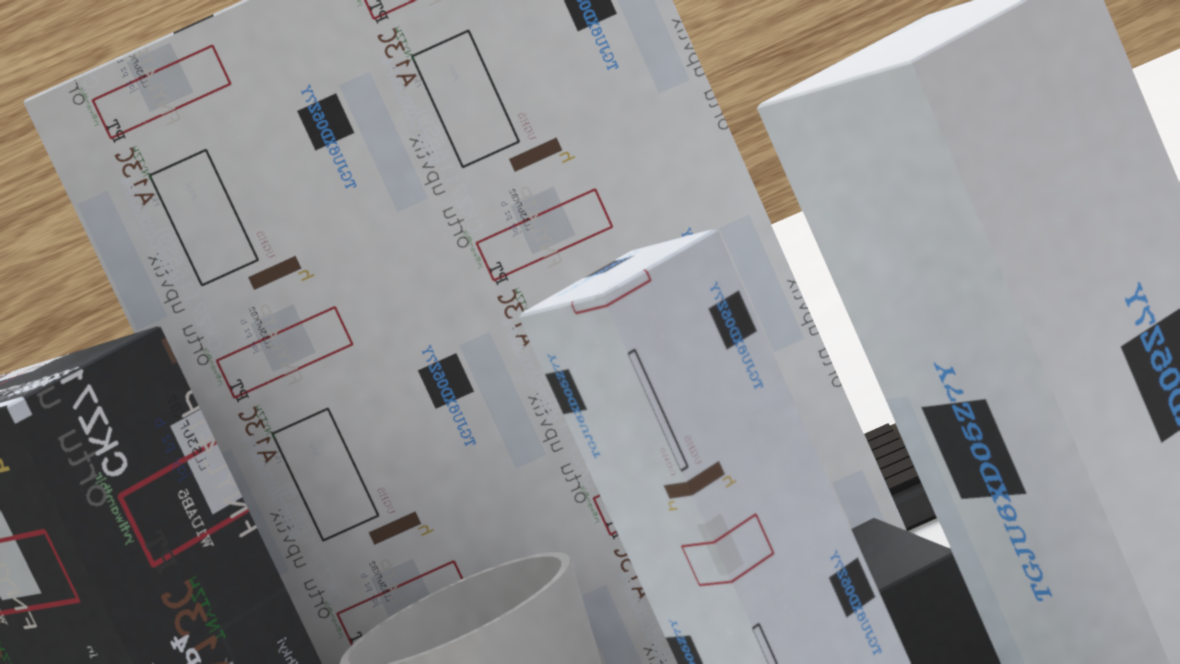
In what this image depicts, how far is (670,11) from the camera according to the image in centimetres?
95.2

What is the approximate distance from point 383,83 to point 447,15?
0.102ft

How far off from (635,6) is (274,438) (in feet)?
0.621

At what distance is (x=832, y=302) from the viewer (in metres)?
1.670

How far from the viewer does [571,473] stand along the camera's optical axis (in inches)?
38.28

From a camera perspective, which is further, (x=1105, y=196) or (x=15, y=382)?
(x=15, y=382)

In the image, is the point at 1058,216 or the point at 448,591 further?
the point at 448,591

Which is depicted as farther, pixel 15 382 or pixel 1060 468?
pixel 15 382

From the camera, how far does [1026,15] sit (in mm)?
775

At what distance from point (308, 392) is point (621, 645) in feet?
0.453

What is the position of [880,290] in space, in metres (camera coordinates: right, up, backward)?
(0.082, 0.012, -0.805)

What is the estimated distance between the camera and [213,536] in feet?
2.980

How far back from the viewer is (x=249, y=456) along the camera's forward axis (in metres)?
0.967

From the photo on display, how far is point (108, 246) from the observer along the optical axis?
955mm

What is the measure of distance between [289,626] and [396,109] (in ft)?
0.574

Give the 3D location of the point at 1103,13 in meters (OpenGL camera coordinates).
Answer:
(0.142, 0.088, -0.789)

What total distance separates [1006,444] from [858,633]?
0.077 m

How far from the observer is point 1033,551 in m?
0.803

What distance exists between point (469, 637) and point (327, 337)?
13.3 cm

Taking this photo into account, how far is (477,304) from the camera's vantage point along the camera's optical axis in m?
0.963

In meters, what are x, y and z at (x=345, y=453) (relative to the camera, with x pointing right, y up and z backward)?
(-0.083, -0.041, -0.968)
